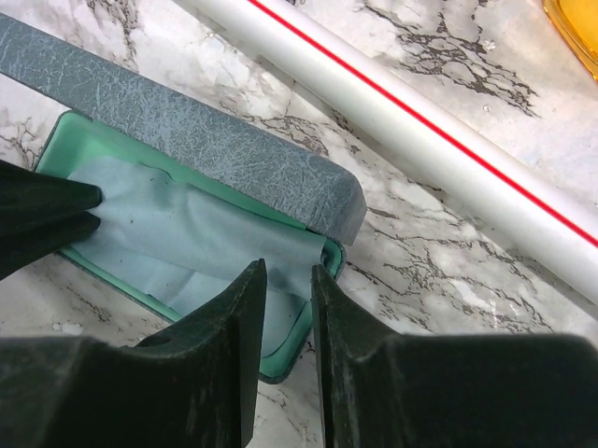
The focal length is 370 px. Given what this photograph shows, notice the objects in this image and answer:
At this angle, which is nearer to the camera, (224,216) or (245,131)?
(245,131)

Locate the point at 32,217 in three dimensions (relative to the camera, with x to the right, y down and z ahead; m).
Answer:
(-0.111, -0.004, 0.149)

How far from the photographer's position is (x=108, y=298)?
0.187 metres

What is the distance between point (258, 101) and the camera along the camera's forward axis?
0.596 feet

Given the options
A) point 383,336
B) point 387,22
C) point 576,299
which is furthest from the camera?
point 387,22

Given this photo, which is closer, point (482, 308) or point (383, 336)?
point (383, 336)

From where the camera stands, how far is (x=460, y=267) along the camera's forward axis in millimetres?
156

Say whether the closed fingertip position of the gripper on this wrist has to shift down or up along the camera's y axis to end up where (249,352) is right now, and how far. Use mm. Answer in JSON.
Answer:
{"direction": "down", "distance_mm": 19}

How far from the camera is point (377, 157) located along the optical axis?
16.8cm

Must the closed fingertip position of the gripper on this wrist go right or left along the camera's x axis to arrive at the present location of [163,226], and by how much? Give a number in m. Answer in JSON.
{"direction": "left", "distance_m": 0.056}

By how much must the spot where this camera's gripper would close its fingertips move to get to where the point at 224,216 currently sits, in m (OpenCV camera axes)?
(-0.027, -0.024, 0.009)

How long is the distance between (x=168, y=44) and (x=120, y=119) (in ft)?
0.397

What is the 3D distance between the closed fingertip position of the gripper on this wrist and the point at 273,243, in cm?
1.4

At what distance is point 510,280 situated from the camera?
15.2 centimetres

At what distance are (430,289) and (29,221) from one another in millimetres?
170

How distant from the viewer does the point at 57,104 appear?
0.673 ft

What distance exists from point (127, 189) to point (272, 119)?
0.077 meters

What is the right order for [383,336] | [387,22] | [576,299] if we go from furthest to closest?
[387,22] → [576,299] → [383,336]

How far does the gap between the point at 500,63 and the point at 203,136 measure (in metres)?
0.142

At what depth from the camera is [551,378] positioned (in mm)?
30

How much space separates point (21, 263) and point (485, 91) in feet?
0.702

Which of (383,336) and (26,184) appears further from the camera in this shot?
(26,184)

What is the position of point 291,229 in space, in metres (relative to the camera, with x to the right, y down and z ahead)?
(-0.004, 0.001, 0.151)

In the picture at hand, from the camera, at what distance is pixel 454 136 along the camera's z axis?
0.444 ft

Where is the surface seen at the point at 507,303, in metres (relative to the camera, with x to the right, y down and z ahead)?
(0.086, 0.032, 0.151)

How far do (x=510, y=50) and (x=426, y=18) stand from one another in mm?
41

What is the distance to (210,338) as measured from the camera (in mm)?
76
